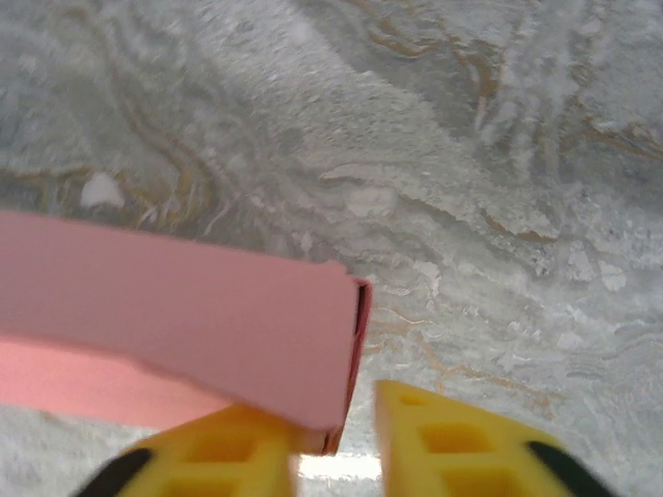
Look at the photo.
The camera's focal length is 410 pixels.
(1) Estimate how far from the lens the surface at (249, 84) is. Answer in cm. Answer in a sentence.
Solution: The distance from the camera to the surface at (249, 84) is 20 centimetres.
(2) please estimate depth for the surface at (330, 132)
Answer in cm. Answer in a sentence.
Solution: The camera is separated from the surface at (330, 132) by 20 centimetres.
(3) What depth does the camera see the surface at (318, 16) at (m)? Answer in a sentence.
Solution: From the lens, the surface at (318, 16) is about 0.20 metres away.
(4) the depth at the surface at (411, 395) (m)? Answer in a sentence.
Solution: The estimated depth of the surface at (411, 395) from the camera is 0.08 metres.
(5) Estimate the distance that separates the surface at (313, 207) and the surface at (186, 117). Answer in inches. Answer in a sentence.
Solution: The 3D distance between the surface at (313, 207) and the surface at (186, 117) comes to 3 inches.
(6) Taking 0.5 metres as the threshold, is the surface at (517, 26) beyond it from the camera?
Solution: No.
